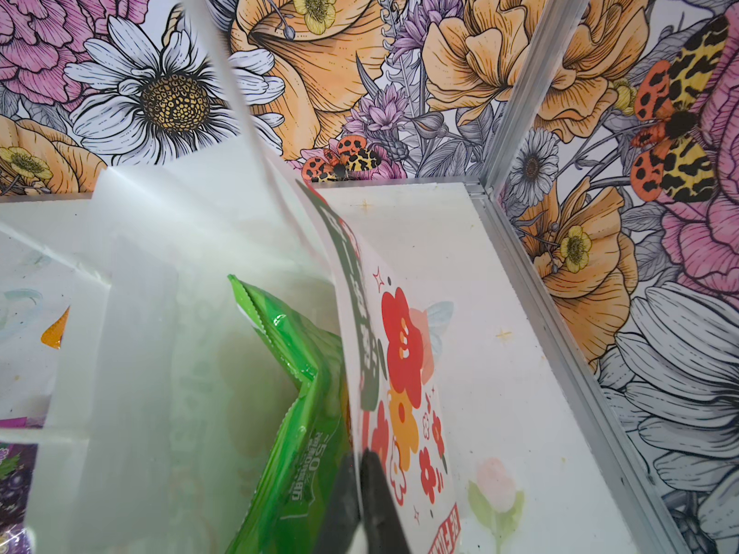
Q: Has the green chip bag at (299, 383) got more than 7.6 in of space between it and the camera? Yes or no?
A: No.
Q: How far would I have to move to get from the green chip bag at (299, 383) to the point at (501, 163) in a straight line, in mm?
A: ~630 mm
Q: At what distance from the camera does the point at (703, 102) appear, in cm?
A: Its depth is about 31.9 cm.
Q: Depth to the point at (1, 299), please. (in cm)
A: The depth is 40.2 cm.
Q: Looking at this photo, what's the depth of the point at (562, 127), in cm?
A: Somewhere near 50.0 cm.
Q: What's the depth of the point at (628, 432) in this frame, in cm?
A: Somewhere near 41.0 cm.
